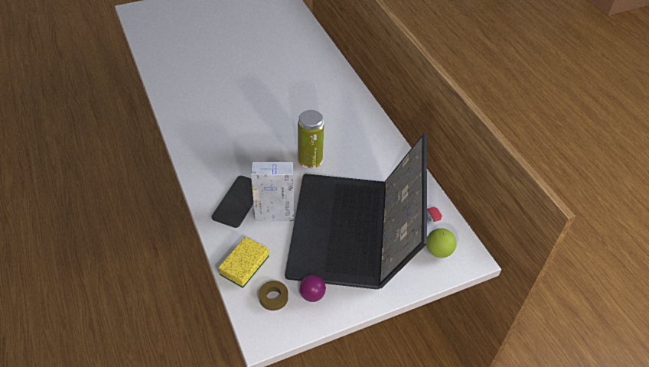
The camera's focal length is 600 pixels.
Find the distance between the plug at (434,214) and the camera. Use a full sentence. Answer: The image puts the plug at (434,214) at a depth of 1.46 meters.
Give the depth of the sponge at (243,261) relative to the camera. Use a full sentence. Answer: Along the camera's viewing axis, the sponge at (243,261) is 1.33 meters out.
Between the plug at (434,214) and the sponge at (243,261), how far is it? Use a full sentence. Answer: Going straight from the sponge at (243,261) to the plug at (434,214) covers 0.47 meters.
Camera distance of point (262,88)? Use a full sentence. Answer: The range from the camera to point (262,88) is 1.77 meters.
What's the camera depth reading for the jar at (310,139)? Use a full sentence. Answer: From the lens, the jar at (310,139) is about 1.47 meters away.
